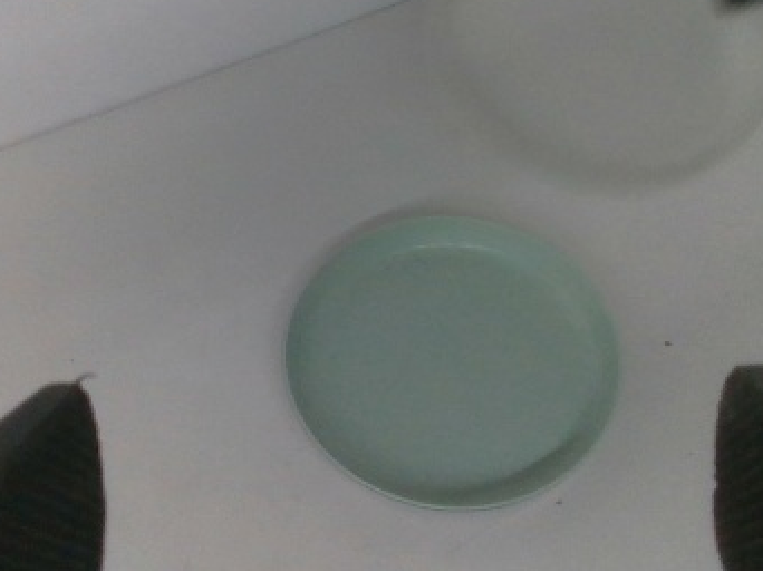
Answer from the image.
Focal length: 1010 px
[INFO] the mint green bowl width (millimetres): 186
